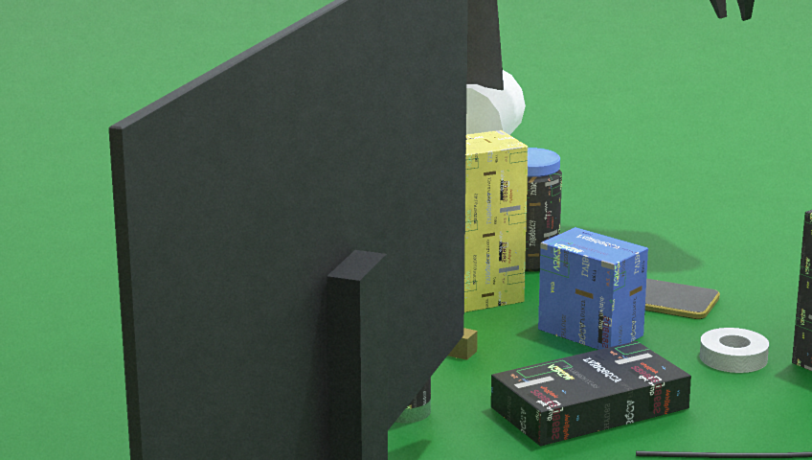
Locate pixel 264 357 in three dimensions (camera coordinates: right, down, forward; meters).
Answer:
(-0.093, 0.084, 1.107)

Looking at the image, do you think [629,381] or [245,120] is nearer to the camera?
[245,120]

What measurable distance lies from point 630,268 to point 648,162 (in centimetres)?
62.6

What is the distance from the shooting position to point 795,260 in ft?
6.515

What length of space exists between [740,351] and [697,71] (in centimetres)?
115.9

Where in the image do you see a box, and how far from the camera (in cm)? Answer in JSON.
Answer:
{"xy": [592, 288], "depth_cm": 173.2}

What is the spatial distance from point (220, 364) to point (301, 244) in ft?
0.437

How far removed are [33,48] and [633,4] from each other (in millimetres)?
1136

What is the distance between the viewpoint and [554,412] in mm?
1543

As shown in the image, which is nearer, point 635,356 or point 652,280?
point 635,356

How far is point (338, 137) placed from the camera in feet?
3.896

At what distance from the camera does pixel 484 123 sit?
78.80 inches

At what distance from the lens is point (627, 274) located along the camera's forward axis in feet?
5.669

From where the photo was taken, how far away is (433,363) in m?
1.468

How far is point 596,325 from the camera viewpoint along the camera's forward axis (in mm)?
1741

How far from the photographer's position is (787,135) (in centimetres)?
244.8

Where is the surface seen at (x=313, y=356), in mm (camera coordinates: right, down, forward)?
(-65, 90, 1192)

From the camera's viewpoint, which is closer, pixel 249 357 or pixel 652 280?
pixel 249 357
